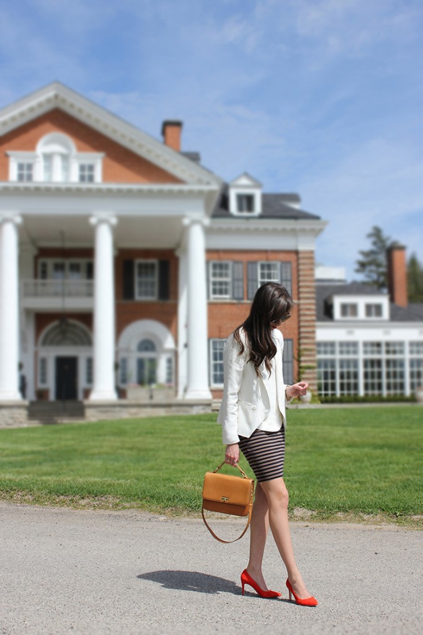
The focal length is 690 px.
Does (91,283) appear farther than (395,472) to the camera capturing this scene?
Yes

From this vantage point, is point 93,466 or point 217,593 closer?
point 217,593

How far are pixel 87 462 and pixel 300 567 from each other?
6.58 meters

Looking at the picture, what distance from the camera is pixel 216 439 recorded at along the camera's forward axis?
10.7m

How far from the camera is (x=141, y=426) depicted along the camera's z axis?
53.8 feet

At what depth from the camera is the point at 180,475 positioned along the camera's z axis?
938cm

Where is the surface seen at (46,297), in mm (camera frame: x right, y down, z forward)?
(-7305, -863, 30328)

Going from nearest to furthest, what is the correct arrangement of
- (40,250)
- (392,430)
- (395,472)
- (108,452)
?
(395,472) → (108,452) → (392,430) → (40,250)

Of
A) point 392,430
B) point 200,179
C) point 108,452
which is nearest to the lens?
point 108,452

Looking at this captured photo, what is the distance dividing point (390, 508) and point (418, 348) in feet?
118

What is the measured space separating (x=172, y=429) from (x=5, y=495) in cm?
578

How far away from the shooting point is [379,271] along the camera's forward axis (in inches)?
3108

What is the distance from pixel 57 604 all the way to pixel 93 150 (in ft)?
81.6

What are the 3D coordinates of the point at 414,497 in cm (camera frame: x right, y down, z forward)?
(233, 208, 791)

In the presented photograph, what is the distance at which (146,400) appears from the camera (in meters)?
25.7

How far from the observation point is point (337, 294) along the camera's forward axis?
4084cm

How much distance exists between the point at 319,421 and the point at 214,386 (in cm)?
1466

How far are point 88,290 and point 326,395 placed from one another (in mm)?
19479

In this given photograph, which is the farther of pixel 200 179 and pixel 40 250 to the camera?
pixel 40 250

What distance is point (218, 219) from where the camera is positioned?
30.7 metres

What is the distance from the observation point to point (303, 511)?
293 inches

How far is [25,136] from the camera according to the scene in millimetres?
27391

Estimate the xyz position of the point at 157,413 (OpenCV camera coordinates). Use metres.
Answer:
(-1.96, 3.51, 25.11)
